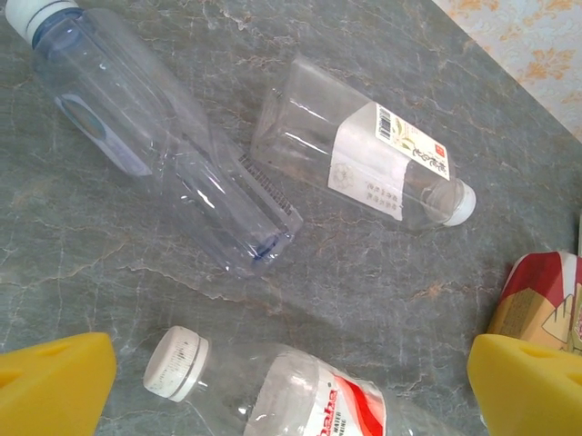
I'm trying to aim at the blue-capped bottle at pixel 104,77 — tell me the sideways and up/down shift. Give it in cm. No need to be exact. Spell it out. Nine centimetres left; six centimetres up.
Is the white ribbed cap at pixel 175,368 positioned to the left or right of the gripper in this frame? Left.
Give me the side offset to the white label at pixel 398,133, measured from the fingertips. Give it in cm. No need to be exact. Spell it out. Eight centimetres right.
Where do I need to move, side to side and up and down, to be pointing at the white-labelled bottle at pixel 249,390 in cm? No need to be exact. Spell it out. Two centimetres left; seven centimetres down.
need the TCP aimed at the white label at pixel 398,133, camera frame up or down? Up.
What forward advance puts the fingertips level with the white ribbed cap at pixel 175,368 in cm? No need to be exact. Spell it out. Four centimetres.
By how much should the gripper move forward to bring its tips level with the blue-capped bottle at pixel 104,77 in cm? No need to be exact. Spell it out. Eleven centimetres.
I need the approach-axis distance from the fingertips to the white label at pixel 398,133. Give it in cm. No need to be exact. Spell it out. Nineteen centimetres.
